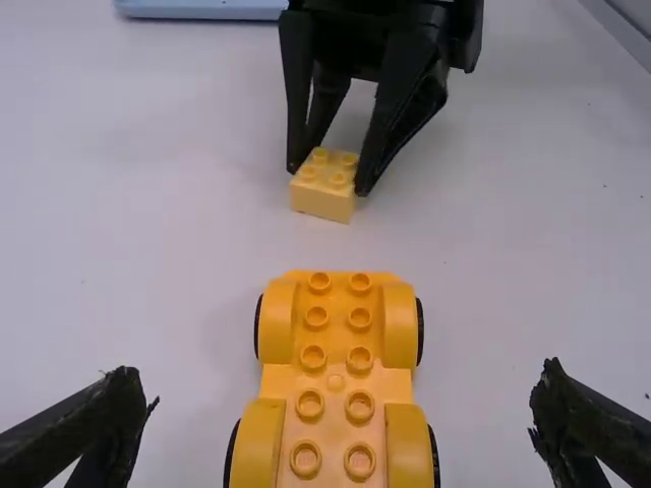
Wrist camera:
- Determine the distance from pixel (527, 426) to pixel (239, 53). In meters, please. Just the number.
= 0.35
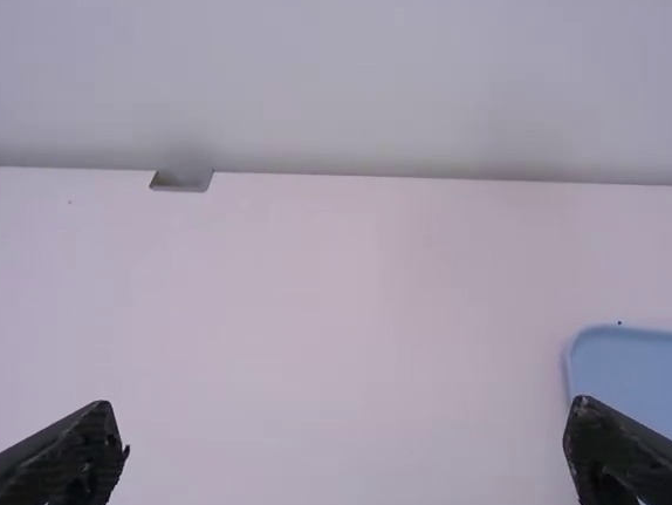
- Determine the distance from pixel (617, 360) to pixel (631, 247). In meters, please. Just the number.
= 0.12
